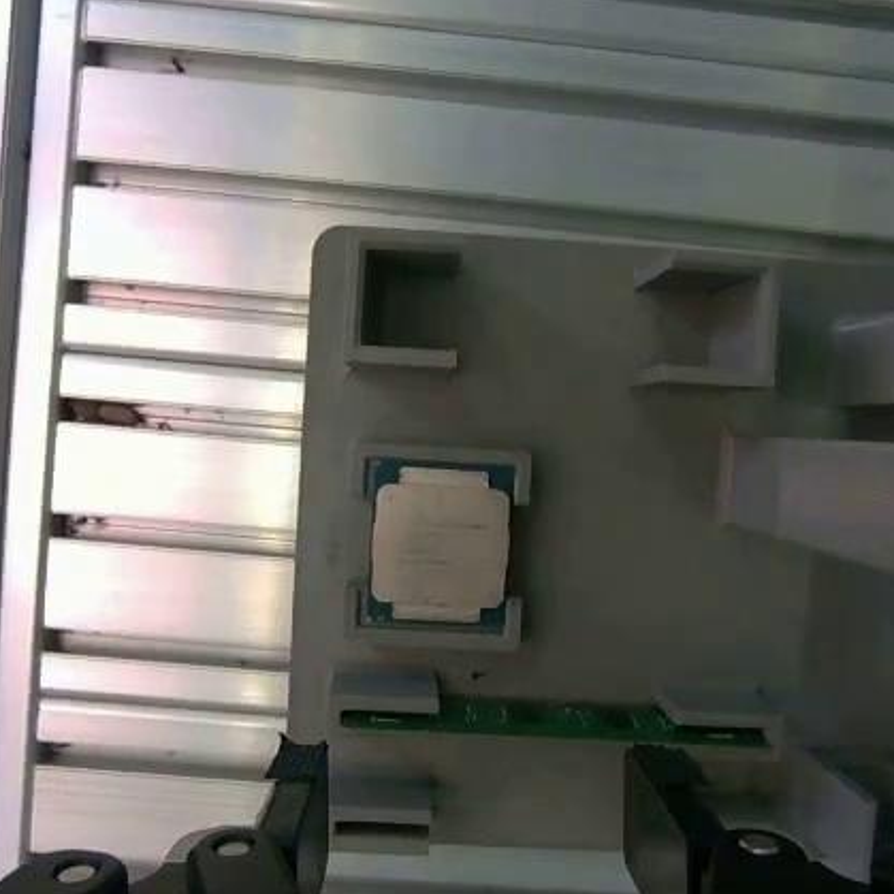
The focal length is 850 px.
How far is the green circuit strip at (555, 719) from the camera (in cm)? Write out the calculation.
Actual size: about 13.2 cm
Edges: (351, 710), (760, 730)
Size in the image = sqrt((760 - 351)^2 + (730 - 710)^2) = 409 px
Distance = focal length * actual size / size in the image = 850 * 13.2 / 409 = 27.4 cm
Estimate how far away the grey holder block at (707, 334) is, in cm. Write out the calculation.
Actual size: about 3.8 cm
Edges: (707, 259), (707, 387)
Size in the image = 387 - 259 = 128 px
Distance = focal length * actual size / size in the image = 850 * 3.8 / 128 = 25.2 cm
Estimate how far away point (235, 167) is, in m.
0.283
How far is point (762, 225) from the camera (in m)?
0.289
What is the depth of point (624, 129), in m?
0.286
